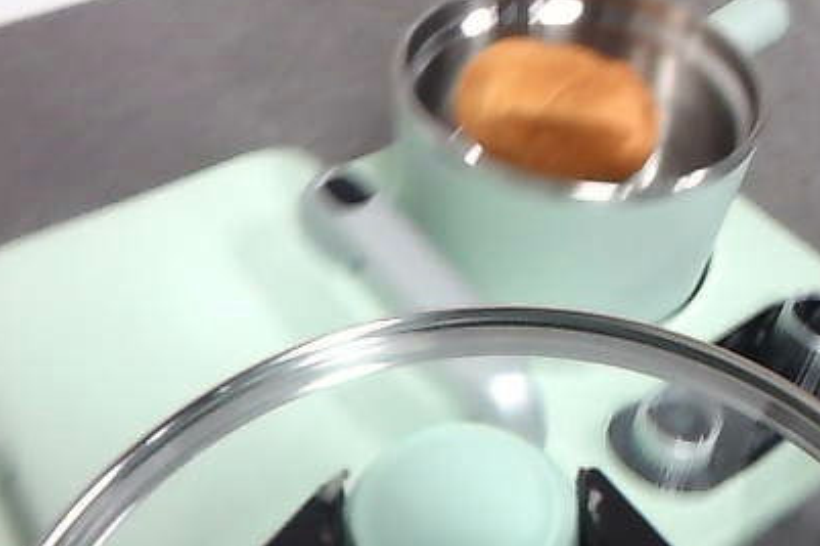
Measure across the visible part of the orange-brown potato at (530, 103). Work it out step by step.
Actual size ~ 8.9 cm
Opposite edges: (457, 89), (660, 129)
Size in the image = sqrt((660 - 457)**2 + (129 - 89)**2) = 207 px
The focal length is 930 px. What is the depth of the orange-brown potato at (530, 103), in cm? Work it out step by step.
Depth = focal length * actual size / size in the image = 930 * 8.9 / 207 = 40.0 cm
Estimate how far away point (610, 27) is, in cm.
45.1
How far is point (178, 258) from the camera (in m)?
0.385
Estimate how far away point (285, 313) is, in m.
0.367
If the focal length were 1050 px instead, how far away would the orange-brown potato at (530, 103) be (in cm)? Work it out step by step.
Depth = focal length * actual size / size in the image = 1050 * 8.9 / 207 = 45.1 cm
